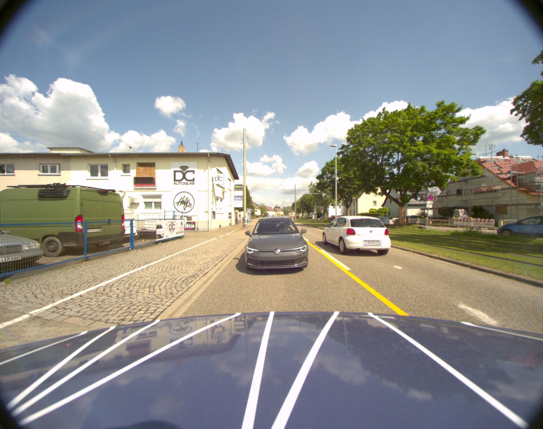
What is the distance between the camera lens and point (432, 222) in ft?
92.5

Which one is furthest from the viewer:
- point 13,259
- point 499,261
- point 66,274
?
point 499,261

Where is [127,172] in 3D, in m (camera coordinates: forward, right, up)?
(18.11, -13.81, 4.16)

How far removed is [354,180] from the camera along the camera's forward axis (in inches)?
1441

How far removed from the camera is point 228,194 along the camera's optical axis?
24731 mm

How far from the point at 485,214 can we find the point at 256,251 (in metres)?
34.8

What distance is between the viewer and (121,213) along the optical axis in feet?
27.8

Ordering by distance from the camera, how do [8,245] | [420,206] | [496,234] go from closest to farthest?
[8,245]
[496,234]
[420,206]

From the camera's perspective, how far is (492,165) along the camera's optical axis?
26.5 metres

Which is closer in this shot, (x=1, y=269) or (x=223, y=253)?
(x=1, y=269)

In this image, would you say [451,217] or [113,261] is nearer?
[113,261]

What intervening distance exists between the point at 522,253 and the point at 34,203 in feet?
62.9

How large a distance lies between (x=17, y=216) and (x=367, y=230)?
11.8m

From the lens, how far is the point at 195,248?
935 centimetres

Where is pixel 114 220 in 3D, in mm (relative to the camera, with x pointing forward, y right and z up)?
(8179, -6762, -148)

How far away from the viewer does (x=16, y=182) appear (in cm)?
1796

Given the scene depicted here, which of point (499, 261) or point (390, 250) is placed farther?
point (499, 261)

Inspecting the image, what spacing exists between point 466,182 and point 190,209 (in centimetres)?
3874

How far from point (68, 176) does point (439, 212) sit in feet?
168

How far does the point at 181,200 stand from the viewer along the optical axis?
17810 millimetres

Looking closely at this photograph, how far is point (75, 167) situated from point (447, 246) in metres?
29.6

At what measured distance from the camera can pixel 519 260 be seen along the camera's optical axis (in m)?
7.00

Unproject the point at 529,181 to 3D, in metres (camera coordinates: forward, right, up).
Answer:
(22.71, 30.63, 4.21)
